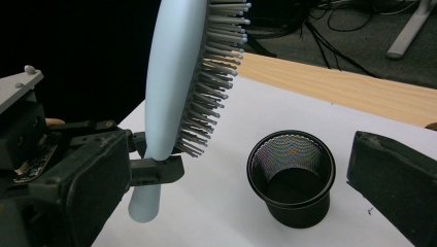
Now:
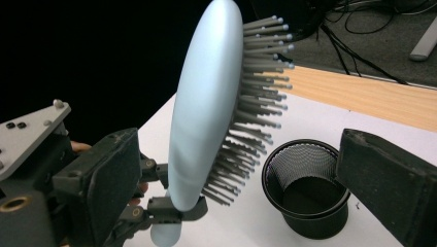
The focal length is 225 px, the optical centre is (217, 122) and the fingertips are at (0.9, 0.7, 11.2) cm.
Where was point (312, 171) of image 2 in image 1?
[297, 161]
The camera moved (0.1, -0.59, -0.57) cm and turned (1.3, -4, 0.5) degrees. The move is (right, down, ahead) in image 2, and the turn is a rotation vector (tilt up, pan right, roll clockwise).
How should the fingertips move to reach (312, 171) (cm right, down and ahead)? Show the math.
Match in image 1: (297, 161)
Lens distortion: small
Without the rotation = (297, 161) rotated by (-1.3, 4, -0.5) degrees = (316, 167)
Parallax in x = 316 − 312 = 4 px, too small to triangulate
Depth by eye ≈ 30.9 cm
Right of the camera = (x − centre x) × depth / focal length = (312 − 217) × 30.9 / 225 = 13.0 cm
Down from the camera = (y − centre y) × depth / focal length = (171 − 122) × 30.9 / 225 = 6.7 cm
Offset = (right, down, depth) − fingertips = (13.0, 6.7, 30.9) − (0.9, 0.7, 11.2) = (12.1, 6.0, 19.7) cm
Between the fingers? no
